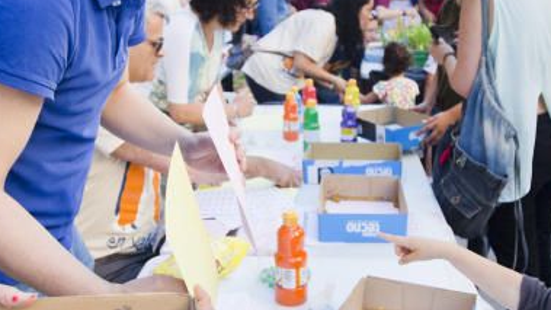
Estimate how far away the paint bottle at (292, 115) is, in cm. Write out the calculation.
Endpoints: (292, 90), (291, 142)
True size ≈ 28.1 cm
Size in pixels = √((292 - 291)² + (142 - 90)²) = 52 px
Focal length ≈ 640 px
Distance from the camera = focal length · true size / size in pixels = 640 · 28.1 / 52 = 345.8 cm
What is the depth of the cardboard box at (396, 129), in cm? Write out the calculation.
Endpoints: (359, 124), (421, 134)
True size ≈ 35.2 cm
Size in pixels = √((421 - 359)² + (134 - 124)²) = 63 px
Distance from the camera = focal length · true size / size in pixels = 640 · 35.2 / 63 = 357.6 cm
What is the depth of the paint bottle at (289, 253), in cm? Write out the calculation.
Endpoints: (291, 210), (291, 307)
True size ≈ 27.7 cm
Size in pixels = 307 - 210 = 97 px
Distance from the camera = focal length · true size / size in pixels = 640 · 27.7 / 97 = 182.8 cm
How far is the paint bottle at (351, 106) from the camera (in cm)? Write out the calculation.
Endpoints: (353, 78), (349, 142)
True size ≈ 37.8 cm
Size in pixels = √((353 - 349)² + (142 - 78)²) = 64 px
Distance from the camera = focal length · true size / size in pixels = 640 · 37.8 / 64 = 378.0 cm
